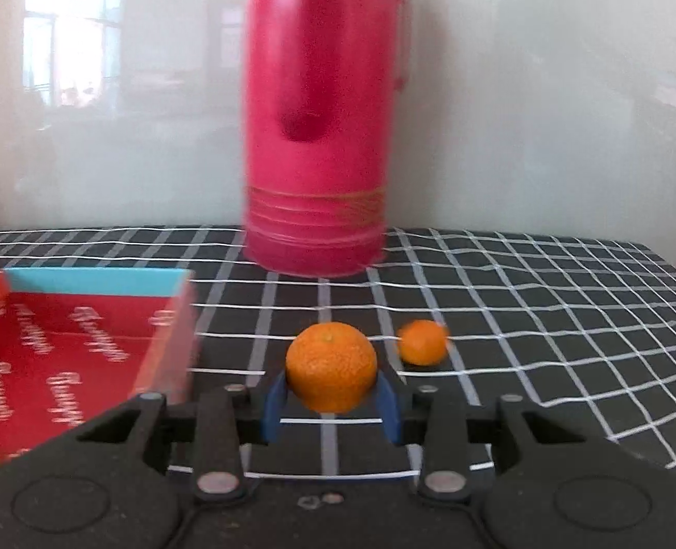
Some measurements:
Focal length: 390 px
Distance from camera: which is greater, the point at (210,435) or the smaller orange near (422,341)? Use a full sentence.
Measured from the camera, the farther of the point at (210,435) and the smaller orange near (422,341) is the smaller orange near (422,341).
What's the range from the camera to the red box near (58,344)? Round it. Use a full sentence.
The distance from the camera to the red box near (58,344) is 23cm.
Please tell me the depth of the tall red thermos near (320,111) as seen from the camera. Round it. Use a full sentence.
The distance from the camera to the tall red thermos near (320,111) is 28cm.
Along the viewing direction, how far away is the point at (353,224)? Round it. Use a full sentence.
In this image, the depth of the point at (353,224) is roughly 34cm.
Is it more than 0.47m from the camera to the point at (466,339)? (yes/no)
no
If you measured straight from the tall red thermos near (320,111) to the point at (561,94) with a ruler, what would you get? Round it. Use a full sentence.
As the crow flies, the tall red thermos near (320,111) to the point at (561,94) is 37cm.
